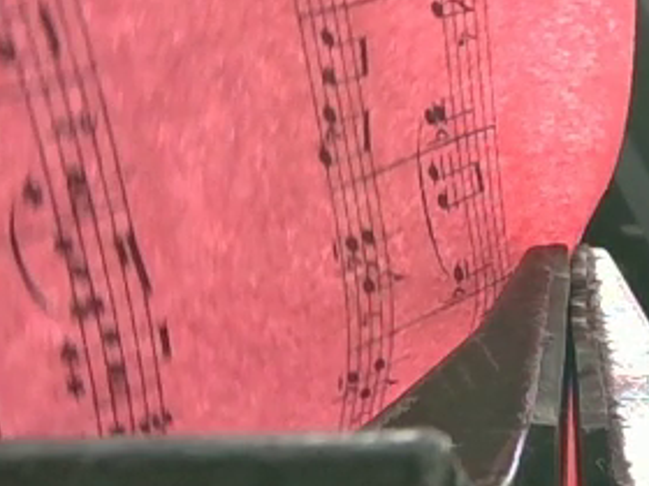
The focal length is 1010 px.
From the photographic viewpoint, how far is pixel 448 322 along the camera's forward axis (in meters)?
0.152

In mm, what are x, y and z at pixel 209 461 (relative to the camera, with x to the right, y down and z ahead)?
(-4, 7, 37)

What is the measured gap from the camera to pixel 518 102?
0.471 feet

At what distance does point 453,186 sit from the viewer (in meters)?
0.147

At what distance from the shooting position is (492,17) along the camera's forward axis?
0.461ft

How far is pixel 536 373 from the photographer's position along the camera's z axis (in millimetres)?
92

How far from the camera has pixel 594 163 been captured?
14.2cm

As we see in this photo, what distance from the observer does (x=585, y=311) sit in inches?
4.28

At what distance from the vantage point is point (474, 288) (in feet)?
0.496

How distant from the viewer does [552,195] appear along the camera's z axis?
0.145 meters

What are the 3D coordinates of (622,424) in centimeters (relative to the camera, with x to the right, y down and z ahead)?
(2.3, 1.5, 7.8)
